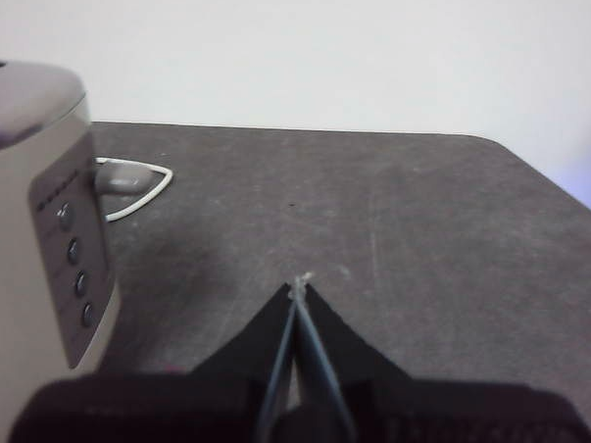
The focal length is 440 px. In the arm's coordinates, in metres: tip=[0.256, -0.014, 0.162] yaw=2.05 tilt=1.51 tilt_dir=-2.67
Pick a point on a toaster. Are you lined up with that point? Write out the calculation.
Toaster: at (51, 298)
Where the gripper would land, going straight down: below the image
Offset right in the image ≈ -0.113 m
Offset up in the image ≈ 0.060 m
Image right, in the arm's axes = (cos(yaw), sin(yaw)) = (cos(2.05), sin(2.05)) = (-0.461, 0.887)
Image up, in the arm's axes = (-sin(yaw), cos(yaw)) = (-0.887, -0.461)
Move = offset right × image right + offset up × image up = -0.113 × (-0.461, 0.887) + 0.060 × (-0.887, -0.461) = (-0.001, -0.128) m
New position = tip + move = (0.256, -0.014) + (-0.001, -0.128) = (0.255, -0.142) m
Distance to move = √((-0.001)² + (-0.128)²) = 0.128 m
Lined up (within 0.02 m)? 0.128 ≥ 0.02, so no
